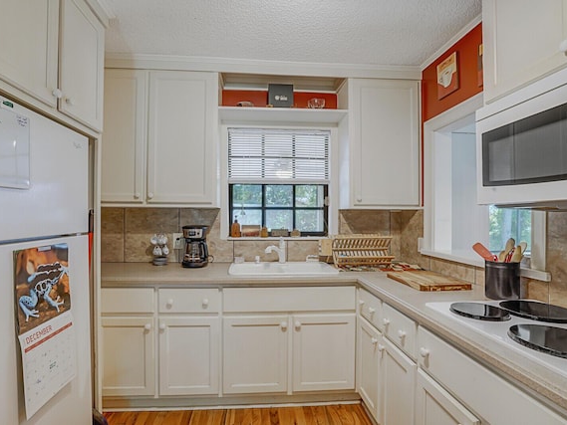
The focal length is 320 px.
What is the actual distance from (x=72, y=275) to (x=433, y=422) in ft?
5.39

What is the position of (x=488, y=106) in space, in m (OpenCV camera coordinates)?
(0.80, -0.42, 1.29)

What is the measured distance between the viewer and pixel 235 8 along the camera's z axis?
1.75 metres

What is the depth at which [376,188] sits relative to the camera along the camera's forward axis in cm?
251

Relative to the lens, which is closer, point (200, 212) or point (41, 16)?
point (41, 16)

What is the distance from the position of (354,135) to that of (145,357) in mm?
2121

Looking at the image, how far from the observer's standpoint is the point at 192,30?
1.97m

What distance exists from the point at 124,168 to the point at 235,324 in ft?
4.44

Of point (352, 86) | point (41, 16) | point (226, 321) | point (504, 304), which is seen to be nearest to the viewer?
point (41, 16)

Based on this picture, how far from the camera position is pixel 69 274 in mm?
1384

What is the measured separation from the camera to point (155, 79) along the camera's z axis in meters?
2.31

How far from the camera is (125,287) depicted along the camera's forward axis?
6.66 feet

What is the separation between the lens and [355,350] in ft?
7.22

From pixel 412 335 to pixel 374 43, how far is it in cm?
180

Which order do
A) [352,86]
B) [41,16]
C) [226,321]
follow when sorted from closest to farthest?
[41,16]
[226,321]
[352,86]

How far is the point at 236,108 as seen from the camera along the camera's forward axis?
8.05ft

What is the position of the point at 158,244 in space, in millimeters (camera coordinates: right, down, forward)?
(-977, 249, 2511)

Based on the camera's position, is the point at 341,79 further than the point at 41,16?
Yes

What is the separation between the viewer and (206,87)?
235cm

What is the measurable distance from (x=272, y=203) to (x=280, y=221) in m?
0.17

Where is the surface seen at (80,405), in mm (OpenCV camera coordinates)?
(-943, 896, 1475)

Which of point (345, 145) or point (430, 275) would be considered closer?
point (430, 275)

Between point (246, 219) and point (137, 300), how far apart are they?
1.10 meters
